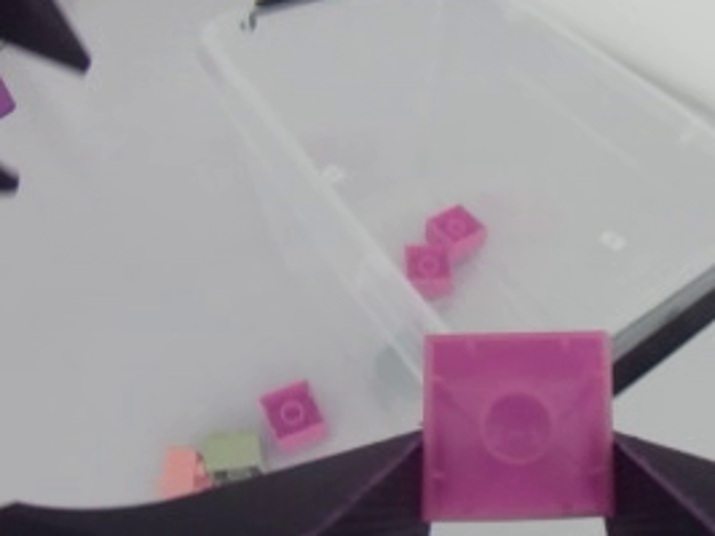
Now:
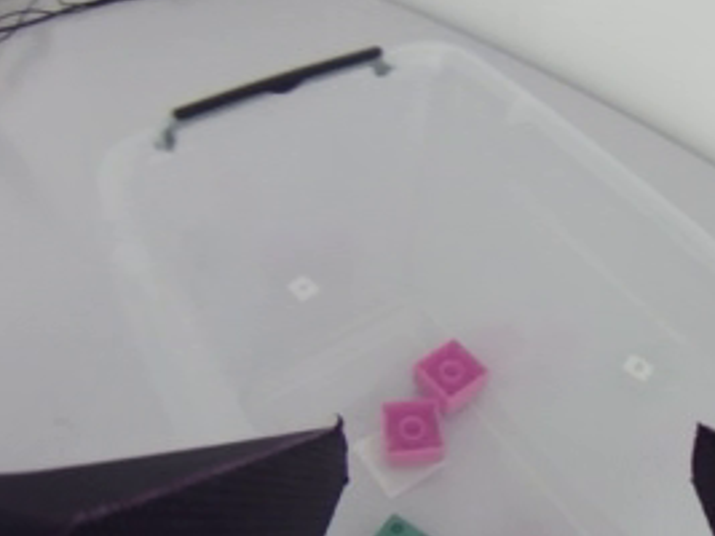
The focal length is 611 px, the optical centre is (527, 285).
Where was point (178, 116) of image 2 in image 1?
[259, 5]
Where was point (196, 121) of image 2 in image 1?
[274, 11]
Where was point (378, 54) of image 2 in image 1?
out of view
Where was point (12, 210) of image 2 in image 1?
[69, 125]
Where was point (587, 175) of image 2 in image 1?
[562, 52]
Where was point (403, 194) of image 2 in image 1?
[422, 87]
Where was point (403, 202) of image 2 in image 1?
[422, 94]
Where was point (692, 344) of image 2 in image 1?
[640, 166]
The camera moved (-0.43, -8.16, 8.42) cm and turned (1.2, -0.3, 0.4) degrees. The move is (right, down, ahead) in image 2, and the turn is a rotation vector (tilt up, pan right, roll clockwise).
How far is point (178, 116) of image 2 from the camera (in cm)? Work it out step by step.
Match in image 1: (259, 5)
Lens distortion: too large to triangulate
Estimated depth ≈ 22.1 cm
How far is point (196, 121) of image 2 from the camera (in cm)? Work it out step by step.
Match in image 1: (274, 11)
Lens distortion: too large to triangulate
Estimated depth ≈ 22.7 cm
